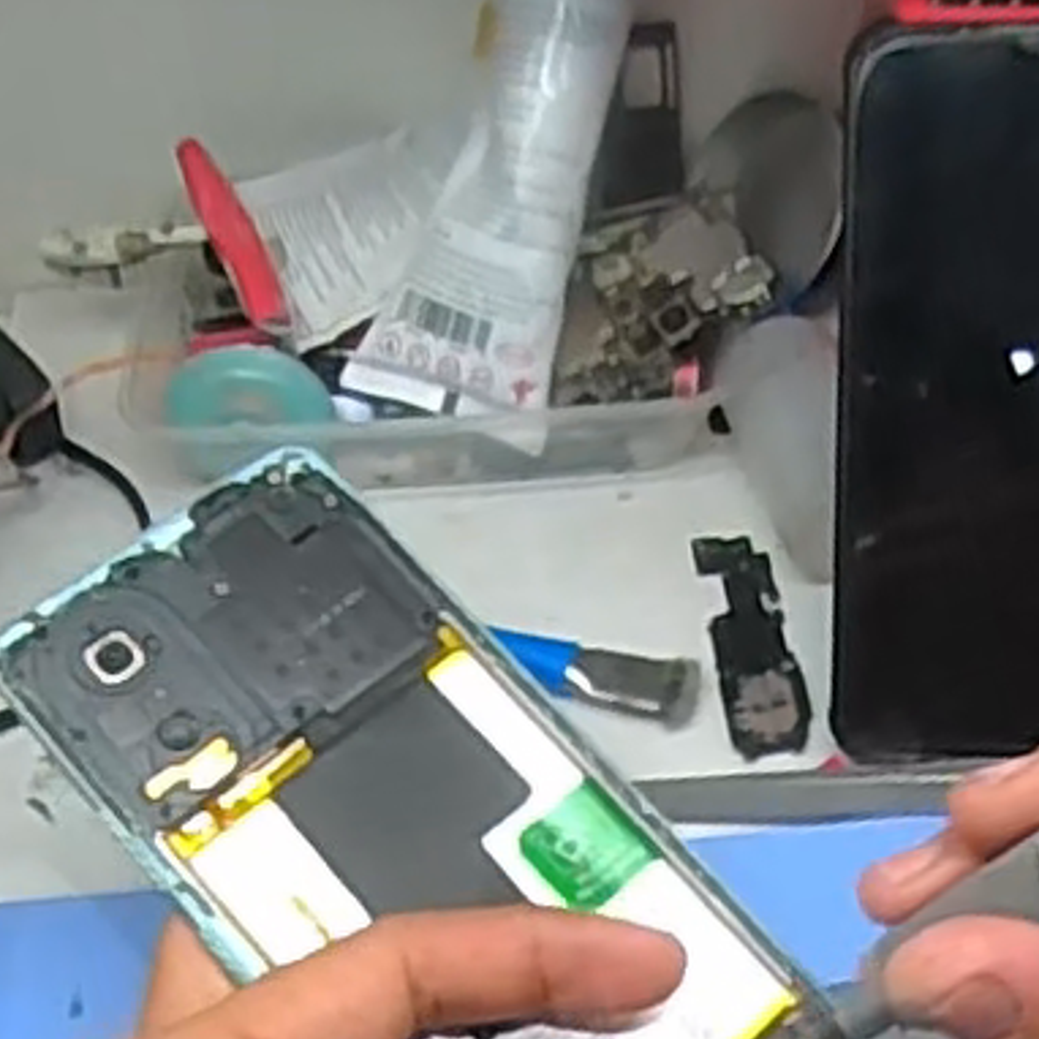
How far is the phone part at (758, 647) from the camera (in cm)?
42.3
